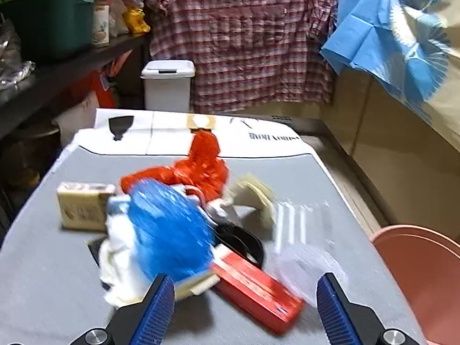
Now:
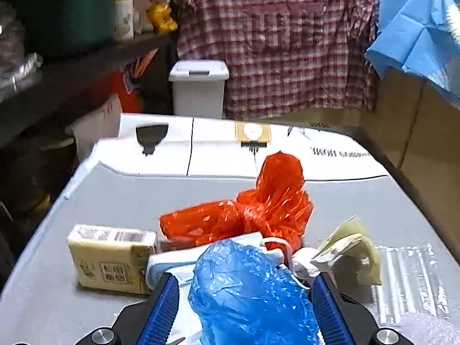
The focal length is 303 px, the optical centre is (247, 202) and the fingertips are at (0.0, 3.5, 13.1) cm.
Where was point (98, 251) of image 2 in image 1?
[77, 198]
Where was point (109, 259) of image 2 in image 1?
[83, 203]
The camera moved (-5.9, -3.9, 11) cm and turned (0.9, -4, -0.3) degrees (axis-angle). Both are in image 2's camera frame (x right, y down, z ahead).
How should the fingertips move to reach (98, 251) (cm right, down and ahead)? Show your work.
Match in image 1: (77, 198)
Lens distortion: too large to triangulate
Depth ≈ 21.0 cm
Right of the camera ≈ -11.4 cm
Down from the camera ≈ 3.8 cm
Offset = (right, down, depth) − fingertips = (-11.4, 3.8, 21.0) − (0.0, 3.5, 13.1) = (-11.4, 0.3, 7.9) cm
Between the fingers? no
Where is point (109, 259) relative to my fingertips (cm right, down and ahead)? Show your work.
Match in image 1: (83, 203)
Lens distortion: too large to triangulate
Depth ≈ 21.4 cm
Right of the camera ≈ -10.7 cm
Down from the camera ≈ 4.4 cm
Offset = (right, down, depth) − fingertips = (-10.7, 4.4, 21.4) − (0.0, 3.5, 13.1) = (-10.7, 0.9, 8.3) cm
Between the fingers? no
